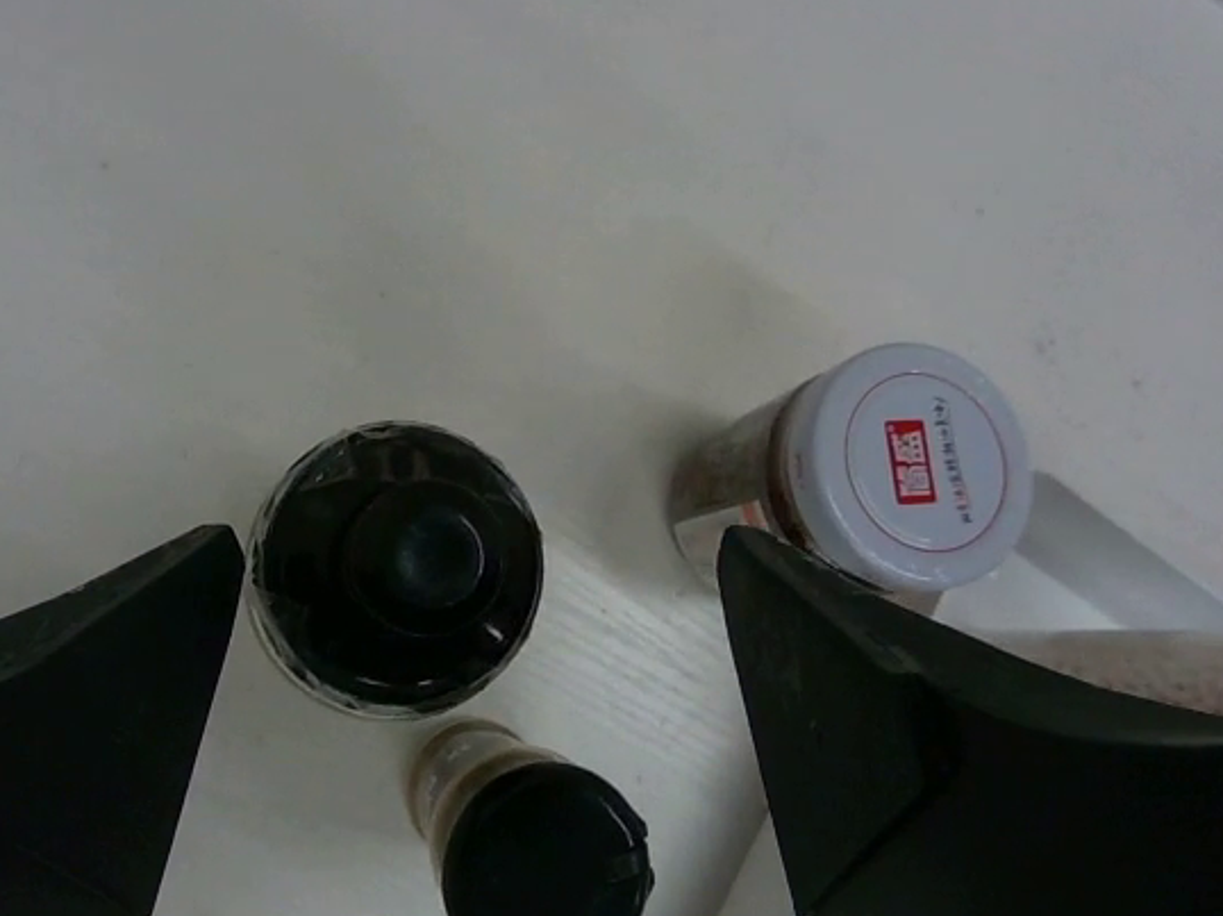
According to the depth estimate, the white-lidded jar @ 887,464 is 211 millimetres from the camera.
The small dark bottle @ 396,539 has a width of 56 millimetres.
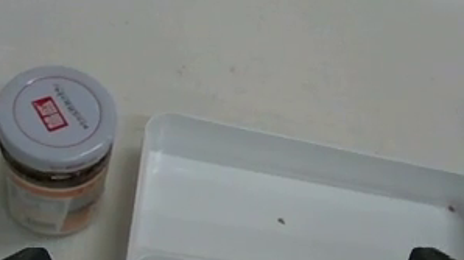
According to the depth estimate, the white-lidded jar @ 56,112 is 317 millimetres from the camera.
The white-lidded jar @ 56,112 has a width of 56 millimetres.
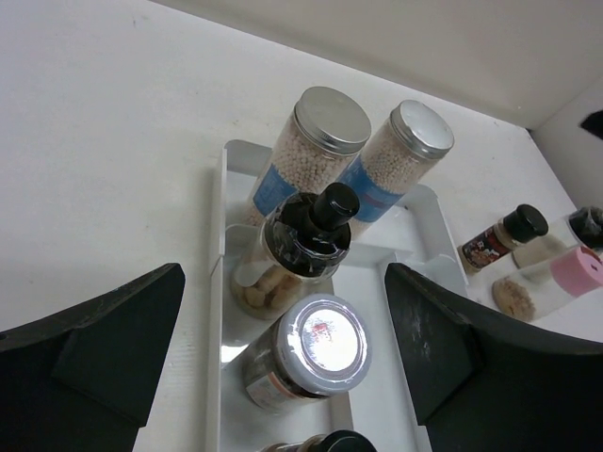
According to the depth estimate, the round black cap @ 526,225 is 388 millimetres from the camera.
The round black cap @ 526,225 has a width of 39 millimetres.
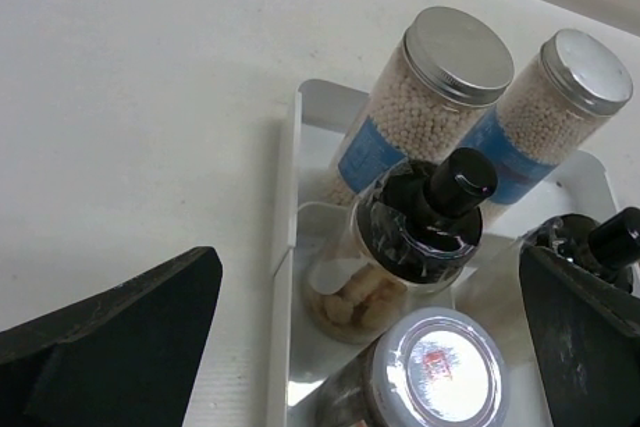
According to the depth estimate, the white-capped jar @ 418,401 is 216 millimetres from the camera.
